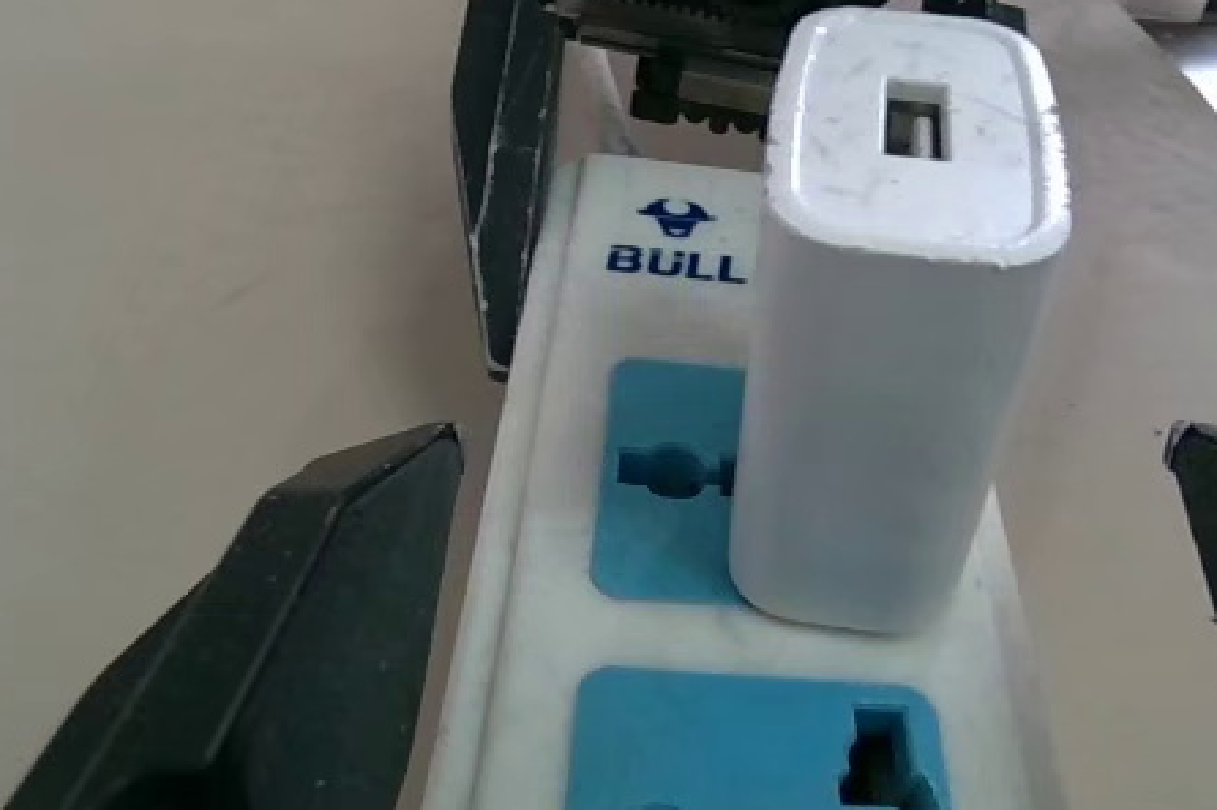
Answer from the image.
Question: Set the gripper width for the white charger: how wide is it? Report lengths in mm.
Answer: 22 millimeters

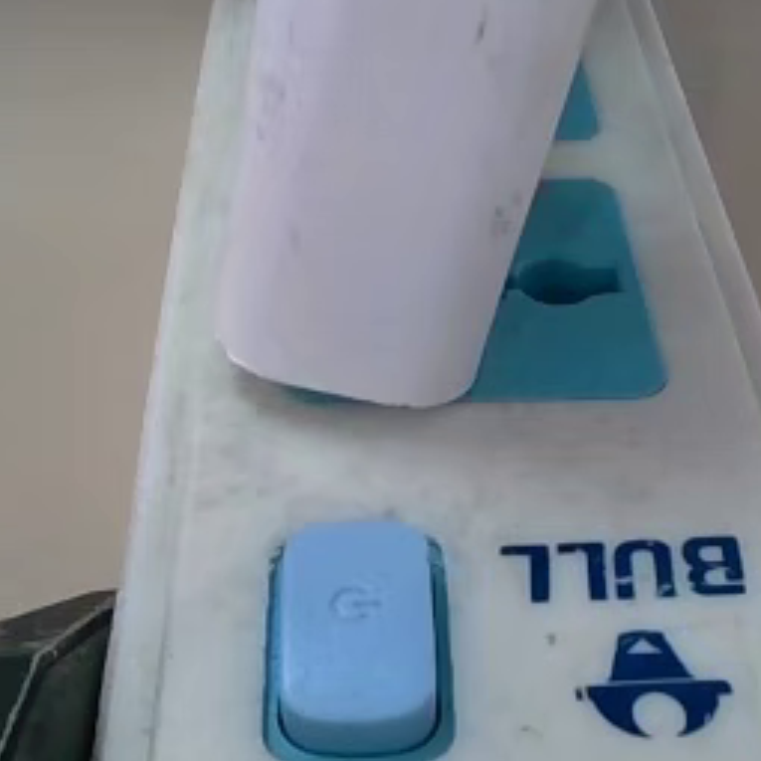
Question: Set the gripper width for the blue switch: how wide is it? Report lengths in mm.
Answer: 11 millimeters

